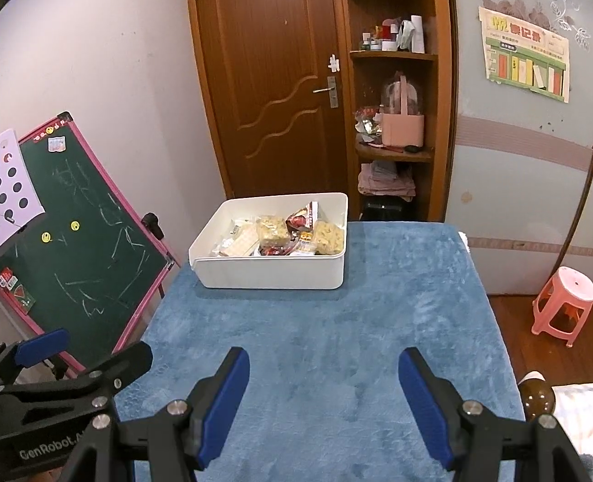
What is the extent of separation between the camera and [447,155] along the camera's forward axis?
90.5 cm

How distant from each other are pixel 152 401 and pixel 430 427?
1.496 feet

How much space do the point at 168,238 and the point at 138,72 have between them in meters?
0.875

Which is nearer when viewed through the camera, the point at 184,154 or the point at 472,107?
the point at 472,107

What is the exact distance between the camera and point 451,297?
0.450m

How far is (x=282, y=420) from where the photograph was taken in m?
0.322

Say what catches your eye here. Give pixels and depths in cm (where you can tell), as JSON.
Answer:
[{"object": "snacks", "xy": [286, 234], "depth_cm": 59.3}, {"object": "pink stool", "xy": [565, 304]}]

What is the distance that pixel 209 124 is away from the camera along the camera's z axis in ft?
5.470

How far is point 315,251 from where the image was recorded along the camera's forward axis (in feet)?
1.719

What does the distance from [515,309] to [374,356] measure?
129.7 cm

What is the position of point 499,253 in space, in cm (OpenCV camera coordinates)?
(95.4, 2.8, 107.5)

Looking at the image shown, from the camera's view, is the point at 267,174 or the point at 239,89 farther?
the point at 267,174

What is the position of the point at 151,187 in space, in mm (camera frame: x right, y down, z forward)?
(-705, -278, 1219)

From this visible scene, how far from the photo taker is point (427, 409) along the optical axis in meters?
0.073

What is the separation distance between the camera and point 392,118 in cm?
102.2

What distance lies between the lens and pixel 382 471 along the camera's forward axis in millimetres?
239

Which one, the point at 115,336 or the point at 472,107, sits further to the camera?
the point at 472,107

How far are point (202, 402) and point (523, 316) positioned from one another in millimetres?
1610
